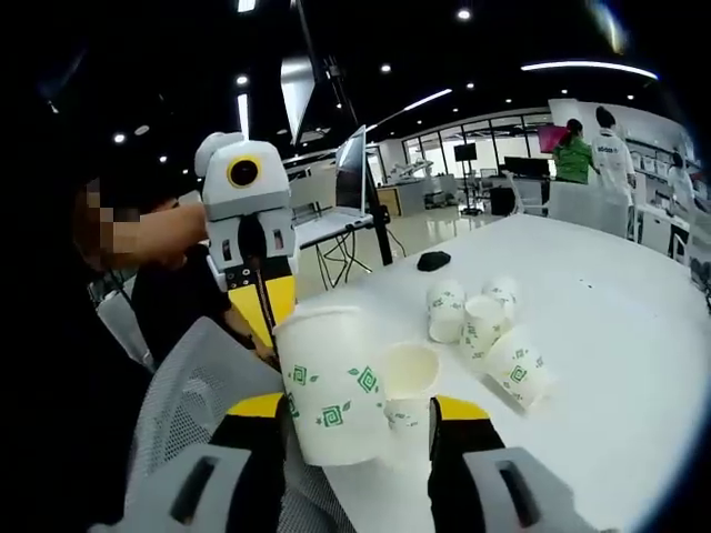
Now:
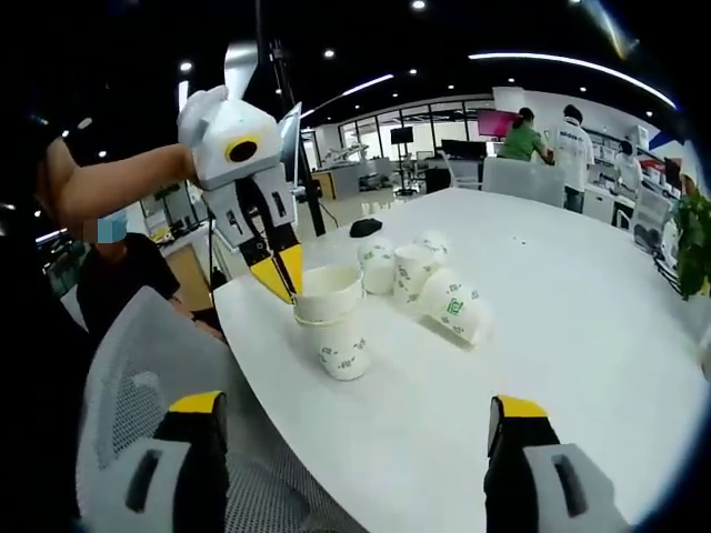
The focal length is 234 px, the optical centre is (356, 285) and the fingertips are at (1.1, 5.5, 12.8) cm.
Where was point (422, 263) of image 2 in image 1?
[492, 323]
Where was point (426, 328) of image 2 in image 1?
[487, 388]
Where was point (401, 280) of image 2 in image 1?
[469, 337]
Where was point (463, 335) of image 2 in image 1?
[522, 403]
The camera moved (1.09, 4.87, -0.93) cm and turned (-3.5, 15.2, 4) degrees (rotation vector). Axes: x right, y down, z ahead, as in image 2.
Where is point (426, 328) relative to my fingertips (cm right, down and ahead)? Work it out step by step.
In image 1: (487, 388)
Lens distortion: too large to triangulate
Depth: about 30.2 cm
Right of the camera: about 9.4 cm
Down from the camera: about 5.7 cm
Offset = (right, down, depth) - fingertips = (9.4, 5.7, 30.2) - (1.1, 5.5, 12.8) = (8.3, 0.2, 17.4) cm
Between the fingers? no
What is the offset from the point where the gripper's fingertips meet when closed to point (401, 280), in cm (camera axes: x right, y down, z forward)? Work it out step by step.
In image 1: (469, 337)
Lens distortion: too large to triangulate
Depth: about 32.0 cm
Right of the camera = (x - centre x) * depth / focal length = (401 - 356) * 32.0 / 234 = 6.2 cm
Down from the camera = (y - centre y) * depth / focal length = (280 - 285) * 32.0 / 234 = -0.7 cm
Offset = (right, down, depth) - fingertips = (6.2, -0.7, 32.0) - (1.1, 5.5, 12.8) = (5.1, -6.2, 19.2) cm
Between the fingers? no
